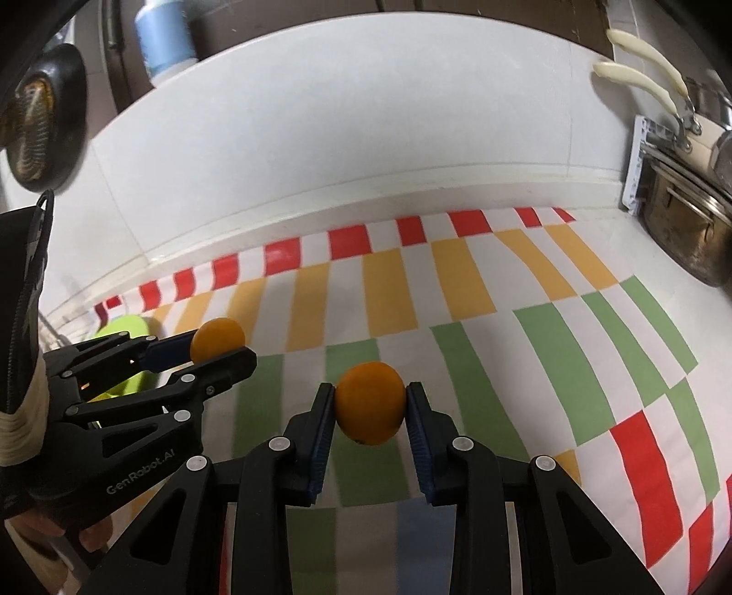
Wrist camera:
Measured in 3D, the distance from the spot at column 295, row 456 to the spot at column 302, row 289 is 19.9 centimeters.
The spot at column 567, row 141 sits 24.6 centimeters from the camera.
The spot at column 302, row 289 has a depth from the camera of 25.6 centimeters.
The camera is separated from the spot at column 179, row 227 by 27.4 centimeters.
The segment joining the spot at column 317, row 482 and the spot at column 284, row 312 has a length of 18.8 centimeters.
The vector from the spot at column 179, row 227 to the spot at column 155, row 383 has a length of 18.8 centimeters.
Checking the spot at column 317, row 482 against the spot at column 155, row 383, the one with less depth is the spot at column 317, row 482.
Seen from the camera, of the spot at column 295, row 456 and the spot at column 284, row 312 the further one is the spot at column 284, row 312.
